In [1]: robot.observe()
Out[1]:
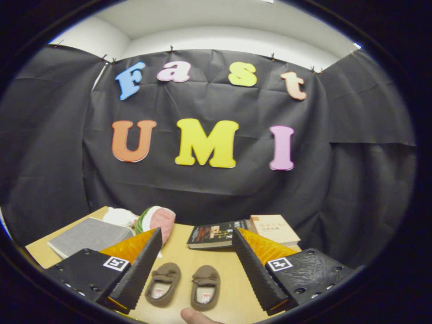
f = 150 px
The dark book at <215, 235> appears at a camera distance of 54.3 cm.
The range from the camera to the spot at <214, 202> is 84.4 cm.
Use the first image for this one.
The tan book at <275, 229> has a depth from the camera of 52.1 cm.
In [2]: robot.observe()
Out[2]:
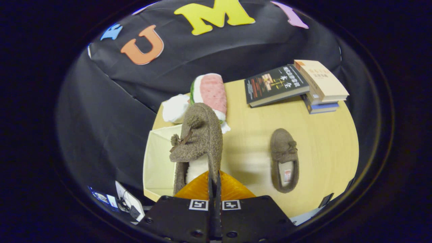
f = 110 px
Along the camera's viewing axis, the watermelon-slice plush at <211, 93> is 40.9 cm out.
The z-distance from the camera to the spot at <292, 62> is 47.7 cm.
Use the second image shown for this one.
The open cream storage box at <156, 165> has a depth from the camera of 33.3 cm.
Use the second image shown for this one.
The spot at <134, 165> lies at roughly 74.1 cm from the camera.
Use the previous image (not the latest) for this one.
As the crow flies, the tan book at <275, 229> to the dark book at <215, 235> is 26.0 cm.
